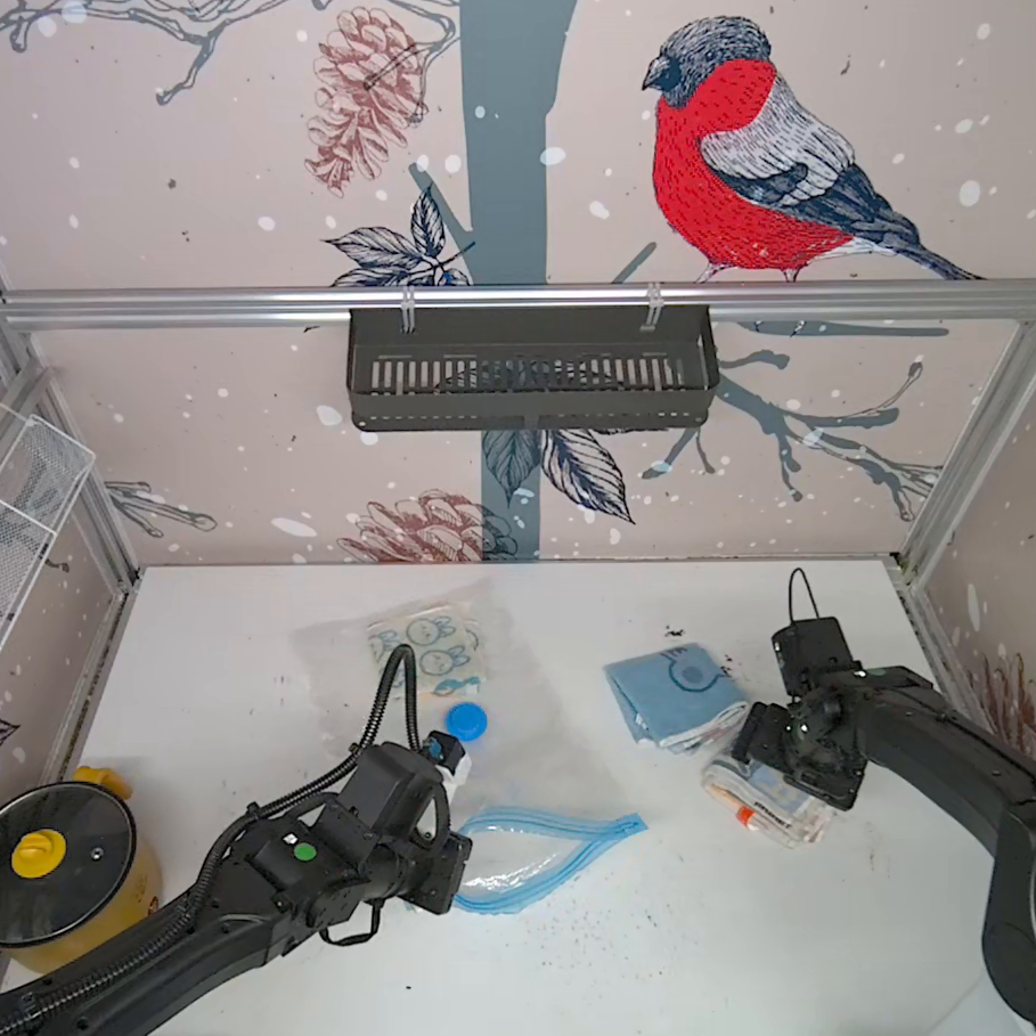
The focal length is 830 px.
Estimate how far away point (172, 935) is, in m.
0.499
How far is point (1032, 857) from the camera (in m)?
0.471
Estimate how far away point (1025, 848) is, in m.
0.476
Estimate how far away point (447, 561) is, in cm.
127.6
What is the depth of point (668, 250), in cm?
93.2
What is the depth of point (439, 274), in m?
0.954
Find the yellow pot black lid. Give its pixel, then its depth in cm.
(45, 858), 79.1 cm
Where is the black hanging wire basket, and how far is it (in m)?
(409, 368), 0.954 m
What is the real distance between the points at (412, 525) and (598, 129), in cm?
56.6
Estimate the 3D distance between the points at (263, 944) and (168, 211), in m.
0.763
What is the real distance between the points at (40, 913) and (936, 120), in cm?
120.1
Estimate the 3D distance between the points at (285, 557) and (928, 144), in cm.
93.6
